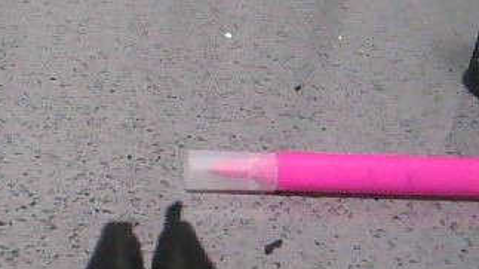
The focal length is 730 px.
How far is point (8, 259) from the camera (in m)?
0.242
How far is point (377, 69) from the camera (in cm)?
41.8
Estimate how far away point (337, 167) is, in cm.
28.7
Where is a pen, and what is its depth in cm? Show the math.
Position in the image: (350, 176)
Edges: (347, 195), (349, 153)
Size in the image = sqrt((349 - 347)^2 + (195 - 153)^2) = 42 px
Actual size: about 1.6 cm
Depth = focal length * actual size / size in the image = 730 * 1.6 / 42 = 27.8 cm
